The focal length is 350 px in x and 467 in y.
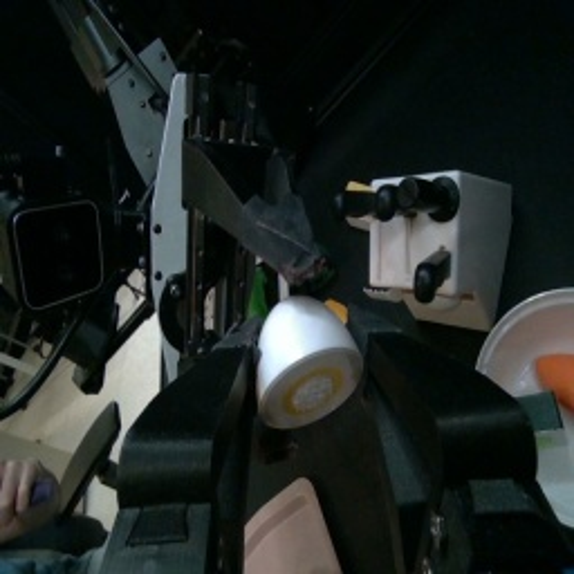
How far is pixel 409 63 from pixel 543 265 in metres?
0.39

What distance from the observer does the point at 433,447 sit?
0.07 metres

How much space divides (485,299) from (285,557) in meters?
0.30

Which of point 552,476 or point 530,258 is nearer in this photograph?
point 552,476

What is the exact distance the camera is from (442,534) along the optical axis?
74 mm

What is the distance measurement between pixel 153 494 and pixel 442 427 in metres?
0.06

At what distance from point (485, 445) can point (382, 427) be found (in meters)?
0.05

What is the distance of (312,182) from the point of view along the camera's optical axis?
0.67 meters

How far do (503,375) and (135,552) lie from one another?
30.7cm

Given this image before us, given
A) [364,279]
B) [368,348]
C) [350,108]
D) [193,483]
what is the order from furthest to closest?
[350,108] → [364,279] → [368,348] → [193,483]

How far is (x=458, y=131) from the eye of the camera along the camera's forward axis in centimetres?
48.0

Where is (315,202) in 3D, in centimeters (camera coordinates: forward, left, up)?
(63.9, -5.2, 11.6)

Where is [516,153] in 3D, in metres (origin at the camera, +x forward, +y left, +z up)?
(0.408, -0.269, 0.118)

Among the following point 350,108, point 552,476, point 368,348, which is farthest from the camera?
point 350,108

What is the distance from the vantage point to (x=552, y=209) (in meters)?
0.36

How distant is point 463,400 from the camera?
0.255 feet

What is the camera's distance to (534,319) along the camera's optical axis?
0.28 metres

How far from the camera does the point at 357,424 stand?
1.340 feet

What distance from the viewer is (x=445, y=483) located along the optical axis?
0.07m

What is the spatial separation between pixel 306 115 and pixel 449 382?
72.0 cm

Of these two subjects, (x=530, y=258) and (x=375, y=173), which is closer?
(x=530, y=258)

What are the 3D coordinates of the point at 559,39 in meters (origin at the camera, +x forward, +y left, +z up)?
(0.433, -0.338, 0.231)

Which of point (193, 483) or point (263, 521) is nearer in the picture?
point (193, 483)
